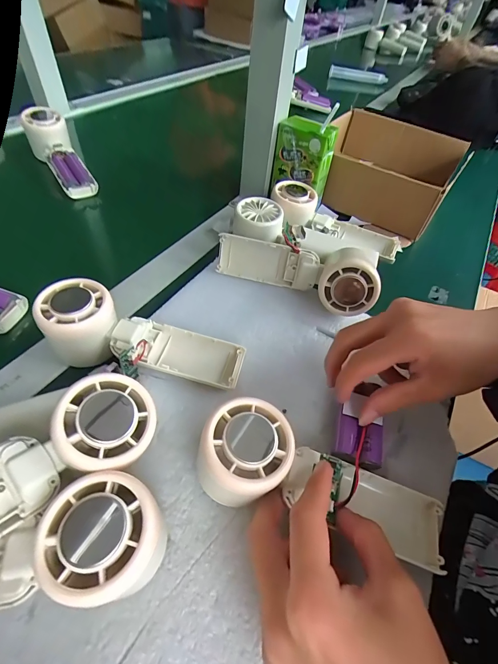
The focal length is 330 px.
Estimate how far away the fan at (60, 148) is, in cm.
46.4
